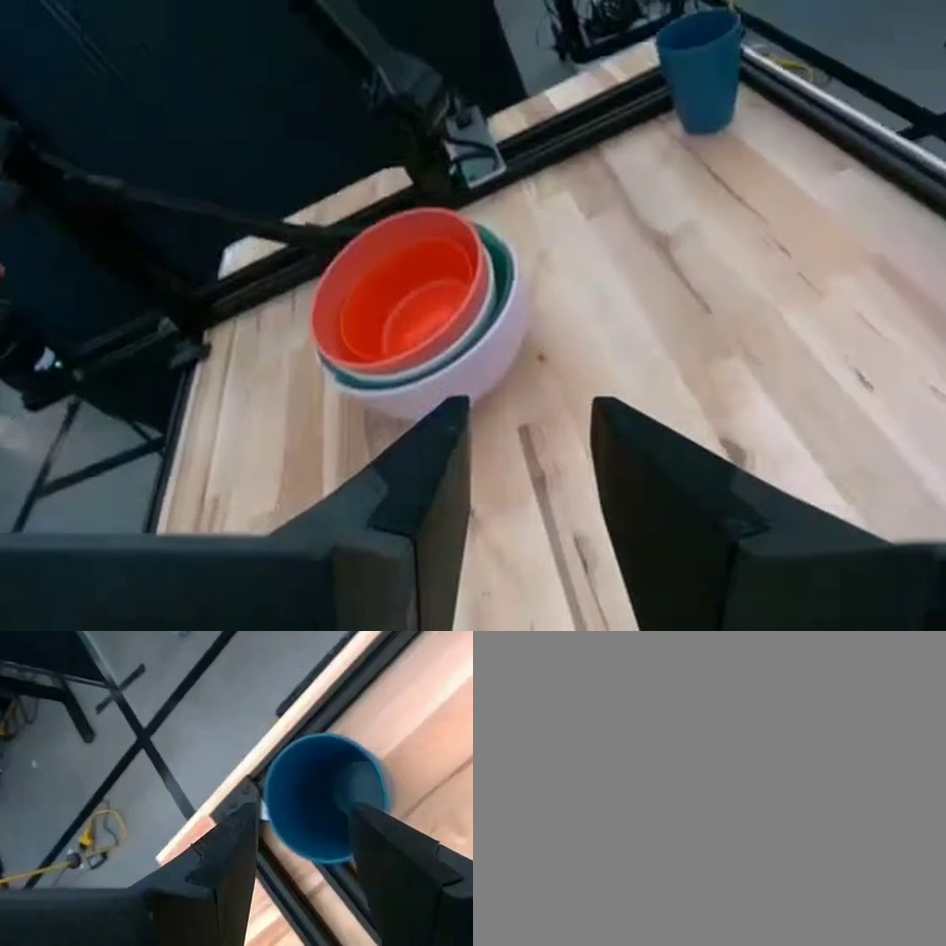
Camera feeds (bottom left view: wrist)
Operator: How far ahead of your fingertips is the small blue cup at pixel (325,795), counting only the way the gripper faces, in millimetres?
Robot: About 169 mm along the axis.
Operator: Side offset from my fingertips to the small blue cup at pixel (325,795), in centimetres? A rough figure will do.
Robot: 3 cm right, approximately.
